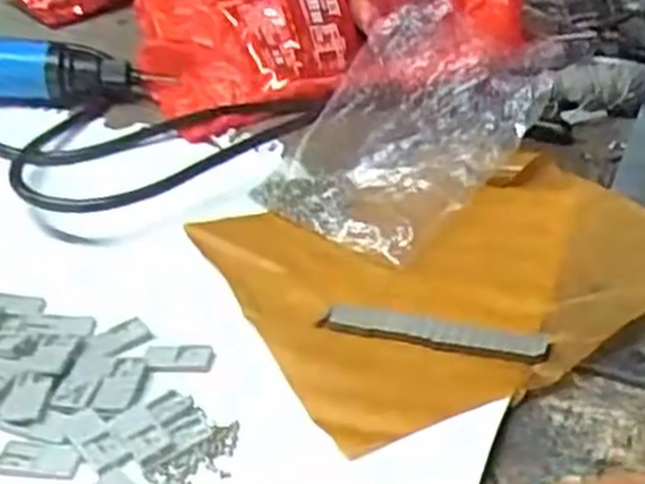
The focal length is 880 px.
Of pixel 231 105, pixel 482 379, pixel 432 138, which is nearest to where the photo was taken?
pixel 482 379

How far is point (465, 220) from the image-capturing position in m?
0.44

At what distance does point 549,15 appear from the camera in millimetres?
661

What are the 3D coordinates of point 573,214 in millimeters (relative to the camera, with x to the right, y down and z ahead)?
(127, -14, 435)

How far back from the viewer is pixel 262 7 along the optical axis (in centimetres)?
61.2

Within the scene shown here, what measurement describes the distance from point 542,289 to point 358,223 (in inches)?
3.90

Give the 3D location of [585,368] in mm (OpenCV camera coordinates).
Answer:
(109, 53, 354)

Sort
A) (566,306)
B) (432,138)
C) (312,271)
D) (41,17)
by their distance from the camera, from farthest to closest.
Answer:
1. (41,17)
2. (432,138)
3. (312,271)
4. (566,306)

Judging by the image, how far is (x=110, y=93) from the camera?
595mm

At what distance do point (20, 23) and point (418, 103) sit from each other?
0.41 metres

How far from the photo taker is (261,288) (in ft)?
1.37

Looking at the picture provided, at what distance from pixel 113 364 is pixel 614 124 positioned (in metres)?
0.34

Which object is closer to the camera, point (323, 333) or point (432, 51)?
point (323, 333)

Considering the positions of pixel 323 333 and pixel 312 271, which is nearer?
pixel 323 333

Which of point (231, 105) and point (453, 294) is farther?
point (231, 105)

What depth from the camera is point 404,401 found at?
0.34m

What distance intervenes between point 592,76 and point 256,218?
0.23 m

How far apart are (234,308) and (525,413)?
137 mm

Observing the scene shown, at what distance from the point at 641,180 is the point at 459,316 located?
158 mm

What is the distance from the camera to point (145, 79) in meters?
0.60

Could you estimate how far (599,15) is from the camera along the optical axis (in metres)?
0.67

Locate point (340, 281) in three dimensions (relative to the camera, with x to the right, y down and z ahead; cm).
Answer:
(0.9, 1.9, 41.6)

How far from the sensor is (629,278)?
1.252ft
